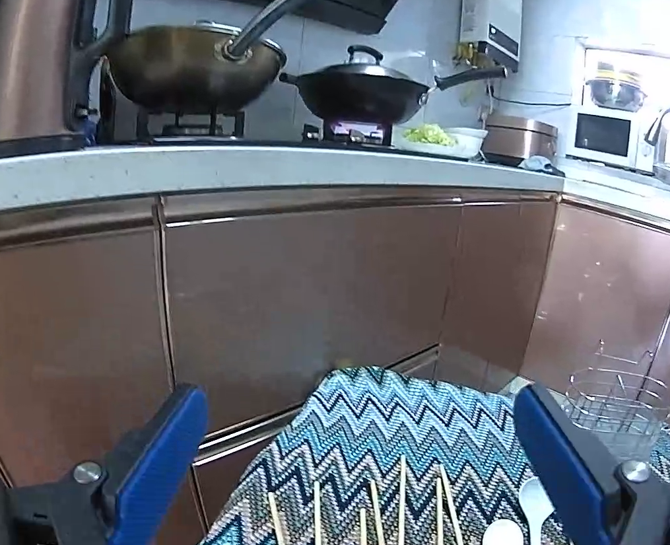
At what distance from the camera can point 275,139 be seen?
1.079 m

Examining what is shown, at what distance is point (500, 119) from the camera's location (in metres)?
1.500

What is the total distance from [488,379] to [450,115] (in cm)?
106.1

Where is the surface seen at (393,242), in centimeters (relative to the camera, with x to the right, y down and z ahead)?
(9.4, -4.8, 64.3)

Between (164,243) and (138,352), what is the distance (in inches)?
4.97

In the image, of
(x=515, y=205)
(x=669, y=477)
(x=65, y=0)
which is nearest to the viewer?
(x=65, y=0)

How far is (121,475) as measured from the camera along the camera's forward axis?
0.251ft

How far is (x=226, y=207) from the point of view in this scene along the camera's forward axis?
434 mm

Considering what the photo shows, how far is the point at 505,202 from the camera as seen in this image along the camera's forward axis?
87.0 centimetres

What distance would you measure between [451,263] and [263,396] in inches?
17.59

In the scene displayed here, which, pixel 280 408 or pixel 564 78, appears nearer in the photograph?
pixel 280 408

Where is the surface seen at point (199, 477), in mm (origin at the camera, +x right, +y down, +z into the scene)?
(-201, 294, 509)

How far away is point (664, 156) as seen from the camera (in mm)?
1177

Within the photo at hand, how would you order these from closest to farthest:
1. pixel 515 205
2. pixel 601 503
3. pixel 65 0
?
pixel 601 503 < pixel 65 0 < pixel 515 205

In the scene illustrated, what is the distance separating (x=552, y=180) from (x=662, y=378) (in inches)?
28.21

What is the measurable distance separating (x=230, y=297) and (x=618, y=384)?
1.220 m

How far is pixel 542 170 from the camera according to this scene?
1.237 meters

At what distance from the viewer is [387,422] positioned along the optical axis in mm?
525

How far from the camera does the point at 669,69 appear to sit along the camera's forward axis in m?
1.116

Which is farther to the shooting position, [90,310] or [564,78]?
[564,78]

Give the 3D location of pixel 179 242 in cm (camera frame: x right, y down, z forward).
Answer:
(-16.6, -3.1, 41.0)

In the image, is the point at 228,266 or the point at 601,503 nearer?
the point at 601,503

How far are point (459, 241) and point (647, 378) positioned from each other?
838 millimetres
